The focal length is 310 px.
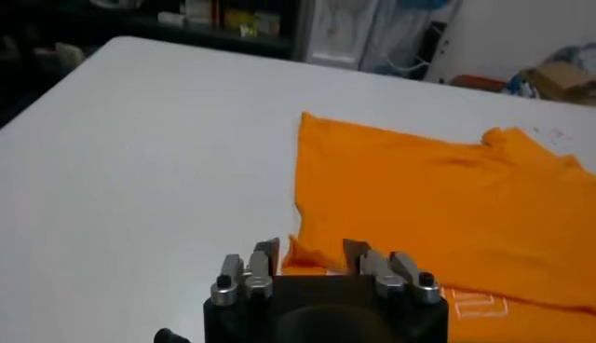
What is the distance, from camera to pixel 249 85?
1.802 ft

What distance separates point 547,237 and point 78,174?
0.562 meters

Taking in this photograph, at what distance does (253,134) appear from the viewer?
0.442 metres

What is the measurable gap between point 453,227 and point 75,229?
1.323ft

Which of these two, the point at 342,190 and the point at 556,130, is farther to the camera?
the point at 556,130

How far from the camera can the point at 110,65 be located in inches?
20.44

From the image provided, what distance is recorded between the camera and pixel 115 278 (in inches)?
10.22

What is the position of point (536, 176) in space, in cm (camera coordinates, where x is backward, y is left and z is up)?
(-47.8, -37.3, -0.4)

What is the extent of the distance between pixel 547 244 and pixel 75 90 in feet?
2.205

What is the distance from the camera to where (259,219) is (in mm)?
331

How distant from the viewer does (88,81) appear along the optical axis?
47.2 cm

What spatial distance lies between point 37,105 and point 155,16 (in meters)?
1.478

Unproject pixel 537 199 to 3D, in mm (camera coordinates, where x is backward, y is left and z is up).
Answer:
(-435, -341, -37)

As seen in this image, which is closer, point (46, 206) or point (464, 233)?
point (46, 206)

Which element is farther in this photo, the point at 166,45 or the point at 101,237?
the point at 166,45

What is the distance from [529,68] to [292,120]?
2380mm

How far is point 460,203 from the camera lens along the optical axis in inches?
15.73

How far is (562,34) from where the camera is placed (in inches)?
78.03

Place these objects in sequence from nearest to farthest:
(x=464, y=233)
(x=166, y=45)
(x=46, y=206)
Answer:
(x=46, y=206)
(x=464, y=233)
(x=166, y=45)

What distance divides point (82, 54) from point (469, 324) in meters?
2.120

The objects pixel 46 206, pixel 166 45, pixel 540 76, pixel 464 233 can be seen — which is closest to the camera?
pixel 46 206

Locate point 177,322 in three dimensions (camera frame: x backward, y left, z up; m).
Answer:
(-0.242, 0.098, -0.118)

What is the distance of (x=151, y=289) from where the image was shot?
25.8 centimetres
